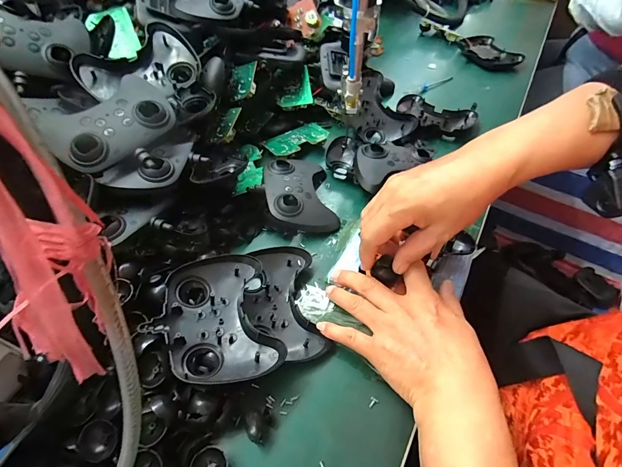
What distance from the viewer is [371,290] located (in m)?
0.310

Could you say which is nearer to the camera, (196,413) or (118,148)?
(196,413)

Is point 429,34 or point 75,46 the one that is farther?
point 429,34

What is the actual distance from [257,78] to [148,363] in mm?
389

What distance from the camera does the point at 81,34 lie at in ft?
1.310

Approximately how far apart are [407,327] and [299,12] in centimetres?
54.6

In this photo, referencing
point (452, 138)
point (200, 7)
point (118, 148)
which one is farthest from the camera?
point (452, 138)

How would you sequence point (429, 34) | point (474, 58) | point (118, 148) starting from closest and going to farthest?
point (118, 148), point (474, 58), point (429, 34)

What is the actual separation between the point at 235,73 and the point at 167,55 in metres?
0.092

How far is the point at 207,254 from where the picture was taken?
377 mm

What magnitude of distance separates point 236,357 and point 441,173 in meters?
0.224

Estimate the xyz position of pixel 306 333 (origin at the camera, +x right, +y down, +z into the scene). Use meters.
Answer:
(-0.004, 0.097, 0.334)

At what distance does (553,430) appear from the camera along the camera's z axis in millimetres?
264

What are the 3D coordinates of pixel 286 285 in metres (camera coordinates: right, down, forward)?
(-0.026, 0.055, 0.368)

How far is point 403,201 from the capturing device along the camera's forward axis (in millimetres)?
264

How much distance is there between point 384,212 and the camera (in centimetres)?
27.8

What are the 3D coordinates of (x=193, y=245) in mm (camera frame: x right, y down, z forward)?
(-128, 13, 378)

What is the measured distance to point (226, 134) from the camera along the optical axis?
0.439 metres

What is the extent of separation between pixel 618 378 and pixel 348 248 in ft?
0.772

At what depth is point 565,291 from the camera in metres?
1.194

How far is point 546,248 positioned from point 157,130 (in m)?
1.372

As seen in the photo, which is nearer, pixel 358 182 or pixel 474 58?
pixel 358 182

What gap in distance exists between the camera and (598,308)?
1149 millimetres
